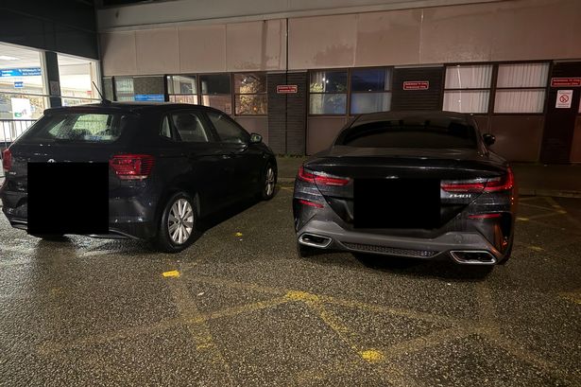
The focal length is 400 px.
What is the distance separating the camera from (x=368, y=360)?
2512 mm

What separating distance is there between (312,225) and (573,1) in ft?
35.0

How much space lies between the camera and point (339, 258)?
14.0 ft

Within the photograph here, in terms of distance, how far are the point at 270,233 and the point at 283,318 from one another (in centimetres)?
221

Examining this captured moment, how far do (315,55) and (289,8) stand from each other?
1.59 meters

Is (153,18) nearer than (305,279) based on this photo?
No

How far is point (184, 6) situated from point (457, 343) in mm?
13436

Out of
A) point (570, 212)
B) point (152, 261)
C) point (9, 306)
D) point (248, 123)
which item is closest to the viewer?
point (9, 306)

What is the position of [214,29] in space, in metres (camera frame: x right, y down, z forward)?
(-2.43, -5.26, 12.80)

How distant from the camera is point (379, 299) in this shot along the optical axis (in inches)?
132

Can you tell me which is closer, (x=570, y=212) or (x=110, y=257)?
(x=110, y=257)

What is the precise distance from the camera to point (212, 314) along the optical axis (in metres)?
3.11

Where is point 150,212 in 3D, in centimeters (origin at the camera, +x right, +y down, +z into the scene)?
(-141, 19, 400)

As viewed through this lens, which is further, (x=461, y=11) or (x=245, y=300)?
(x=461, y=11)

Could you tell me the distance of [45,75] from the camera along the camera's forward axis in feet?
40.7

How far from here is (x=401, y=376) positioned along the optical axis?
2.37 m

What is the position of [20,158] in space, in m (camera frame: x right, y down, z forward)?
(-2.75, -0.36, 4.05)

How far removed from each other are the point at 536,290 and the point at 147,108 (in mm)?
4217

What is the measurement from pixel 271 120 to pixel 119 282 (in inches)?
377

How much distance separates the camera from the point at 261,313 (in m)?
3.11

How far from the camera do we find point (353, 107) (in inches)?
475

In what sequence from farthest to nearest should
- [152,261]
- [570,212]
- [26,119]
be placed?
[26,119] → [570,212] → [152,261]

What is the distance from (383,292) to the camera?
3465 millimetres
